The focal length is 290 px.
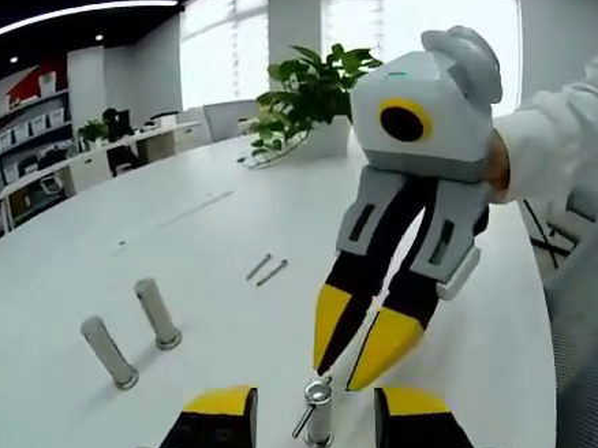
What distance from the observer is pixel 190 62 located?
3.54 meters

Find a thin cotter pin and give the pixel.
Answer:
(302, 420)

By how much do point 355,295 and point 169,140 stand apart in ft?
10.85

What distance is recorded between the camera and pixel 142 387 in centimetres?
18.2

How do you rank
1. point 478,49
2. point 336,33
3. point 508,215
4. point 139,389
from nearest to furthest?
point 478,49, point 139,389, point 508,215, point 336,33

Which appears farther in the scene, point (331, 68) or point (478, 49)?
point (331, 68)

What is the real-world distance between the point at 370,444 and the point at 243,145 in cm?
111.0

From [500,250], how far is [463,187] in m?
0.30

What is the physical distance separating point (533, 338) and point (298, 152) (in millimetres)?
797

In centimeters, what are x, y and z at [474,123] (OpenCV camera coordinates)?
(8.4, -5.2, 11.7)

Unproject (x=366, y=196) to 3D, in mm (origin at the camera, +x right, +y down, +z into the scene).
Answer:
(42, -18, 177)

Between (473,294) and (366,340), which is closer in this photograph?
(366,340)

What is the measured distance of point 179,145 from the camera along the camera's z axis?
9.646ft

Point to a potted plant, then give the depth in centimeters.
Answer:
[313,88], 78.3 centimeters

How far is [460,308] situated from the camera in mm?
253

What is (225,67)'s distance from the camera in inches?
127.46

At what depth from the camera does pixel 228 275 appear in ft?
1.06

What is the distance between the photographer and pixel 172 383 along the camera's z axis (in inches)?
7.40

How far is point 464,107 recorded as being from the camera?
0.11 m
